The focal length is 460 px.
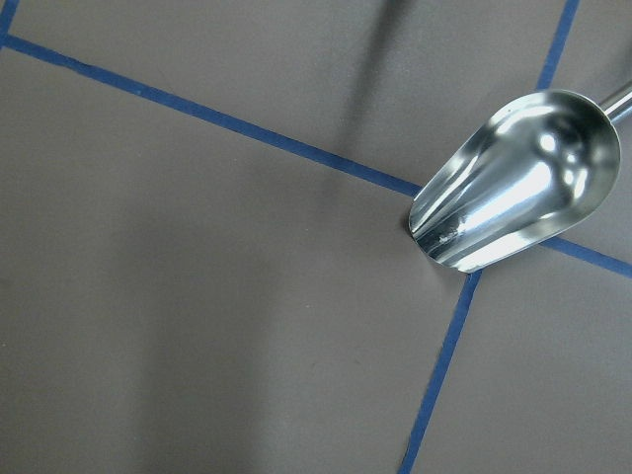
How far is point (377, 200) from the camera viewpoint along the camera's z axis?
0.348m

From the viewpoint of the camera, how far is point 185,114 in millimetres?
345

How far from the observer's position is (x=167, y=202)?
0.344m

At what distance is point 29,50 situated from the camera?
0.342 metres

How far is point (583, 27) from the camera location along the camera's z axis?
1.159ft

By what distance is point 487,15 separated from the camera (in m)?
0.352

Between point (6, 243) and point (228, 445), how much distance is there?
0.225 metres

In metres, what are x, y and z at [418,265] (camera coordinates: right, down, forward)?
(0.077, 0.023, 0.349)

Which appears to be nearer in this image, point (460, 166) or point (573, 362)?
point (460, 166)

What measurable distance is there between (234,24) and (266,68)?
41 mm

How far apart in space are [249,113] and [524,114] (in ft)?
0.651

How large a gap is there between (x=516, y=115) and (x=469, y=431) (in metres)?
0.237

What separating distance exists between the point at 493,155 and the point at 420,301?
0.393ft

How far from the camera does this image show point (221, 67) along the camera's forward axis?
1.134ft

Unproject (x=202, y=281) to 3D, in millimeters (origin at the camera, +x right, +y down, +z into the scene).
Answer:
(-86, 35, 345)

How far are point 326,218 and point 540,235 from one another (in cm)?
15.4

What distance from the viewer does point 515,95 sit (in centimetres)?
35.2

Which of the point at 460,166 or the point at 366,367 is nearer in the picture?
the point at 460,166

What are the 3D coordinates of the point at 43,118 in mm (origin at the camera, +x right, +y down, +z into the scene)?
(-205, -87, 342)

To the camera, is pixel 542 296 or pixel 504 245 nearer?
pixel 504 245

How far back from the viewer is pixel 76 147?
1.123 feet
